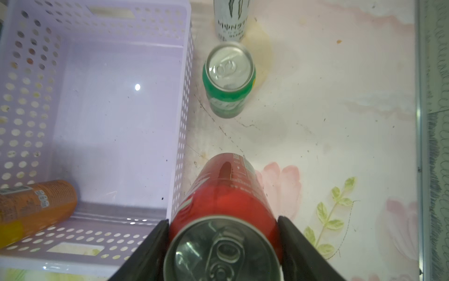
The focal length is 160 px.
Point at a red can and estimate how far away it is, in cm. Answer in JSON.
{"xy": [225, 235], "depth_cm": 7.7}
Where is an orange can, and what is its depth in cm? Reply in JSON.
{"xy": [44, 203], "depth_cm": 21.6}
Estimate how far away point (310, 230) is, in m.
0.268
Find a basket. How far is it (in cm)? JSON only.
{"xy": [95, 73], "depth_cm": 29.3}
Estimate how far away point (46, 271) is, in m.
0.185
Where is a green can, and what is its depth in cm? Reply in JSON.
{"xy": [228, 69], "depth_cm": 17.7}
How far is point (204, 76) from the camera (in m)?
0.180
